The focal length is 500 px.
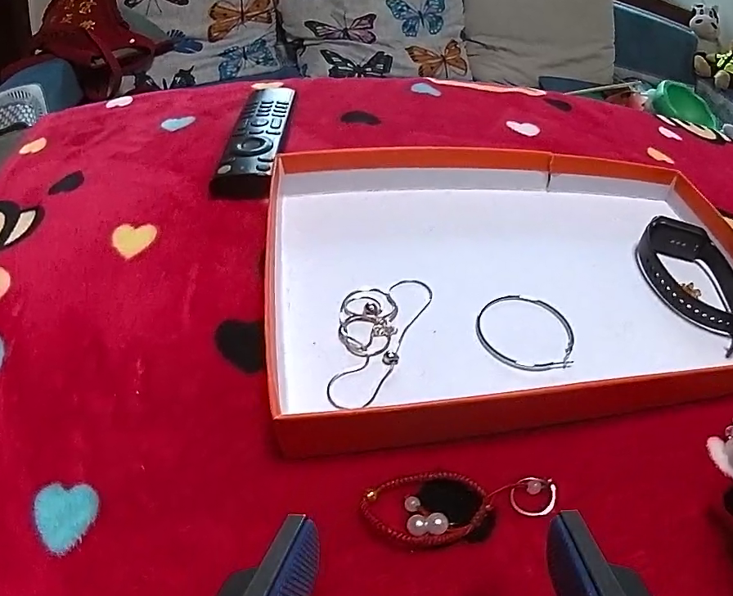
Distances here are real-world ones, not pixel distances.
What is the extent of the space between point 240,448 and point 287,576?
10.3cm

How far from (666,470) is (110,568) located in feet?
0.76

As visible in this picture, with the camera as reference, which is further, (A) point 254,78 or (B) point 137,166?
(A) point 254,78

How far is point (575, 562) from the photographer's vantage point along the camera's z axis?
0.08m

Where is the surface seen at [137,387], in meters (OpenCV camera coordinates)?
(-0.103, 0.036, 0.206)

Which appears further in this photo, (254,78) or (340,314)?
(254,78)

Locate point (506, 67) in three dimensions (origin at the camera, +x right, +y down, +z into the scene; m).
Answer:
(0.448, -0.814, 1.567)

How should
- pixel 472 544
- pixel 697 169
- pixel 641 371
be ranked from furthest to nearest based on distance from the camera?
pixel 697 169
pixel 641 371
pixel 472 544

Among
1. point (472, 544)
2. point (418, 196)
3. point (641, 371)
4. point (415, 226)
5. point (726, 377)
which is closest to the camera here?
point (472, 544)

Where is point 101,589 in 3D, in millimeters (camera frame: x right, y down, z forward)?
(-99, 96, 139)

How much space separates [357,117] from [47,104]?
110.0cm

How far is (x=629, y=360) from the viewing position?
226 millimetres

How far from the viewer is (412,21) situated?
1.47 meters

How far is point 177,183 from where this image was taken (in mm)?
326

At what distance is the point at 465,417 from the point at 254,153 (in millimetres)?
232

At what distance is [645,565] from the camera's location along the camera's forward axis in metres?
0.15

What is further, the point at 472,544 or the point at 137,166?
the point at 137,166

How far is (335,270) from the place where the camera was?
264 mm

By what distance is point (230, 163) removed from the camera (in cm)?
31.5

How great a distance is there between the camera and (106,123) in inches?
16.24

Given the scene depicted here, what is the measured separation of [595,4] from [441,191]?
1.74m

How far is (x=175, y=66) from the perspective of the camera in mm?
1379

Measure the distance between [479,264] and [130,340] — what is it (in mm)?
186
